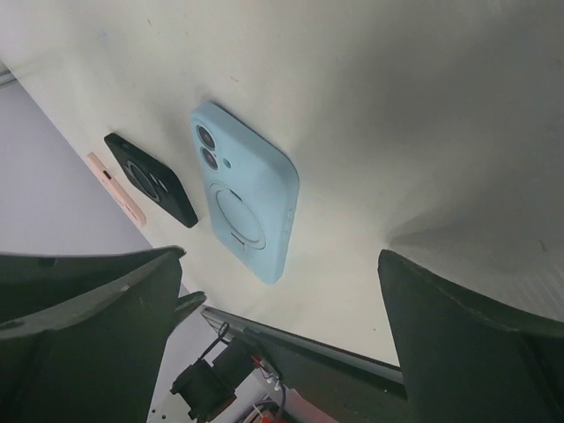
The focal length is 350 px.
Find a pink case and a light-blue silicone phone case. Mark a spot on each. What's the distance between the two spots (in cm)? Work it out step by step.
Pink case: at (102, 174), depth ≈ 59.6 cm
Light-blue silicone phone case: at (251, 181), depth ≈ 19.0 cm
Offset across the image ≈ 30.2 cm
Depth offset = 59.6 - 19.0 = 40.6 cm
Total distance = sqrt(offset across the image^2 + depth offset^2) = sqrt(30.2^2 + 40.6^2) = 50.6 cm
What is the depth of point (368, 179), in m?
0.136
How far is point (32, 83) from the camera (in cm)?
62.3
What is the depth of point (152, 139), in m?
0.305
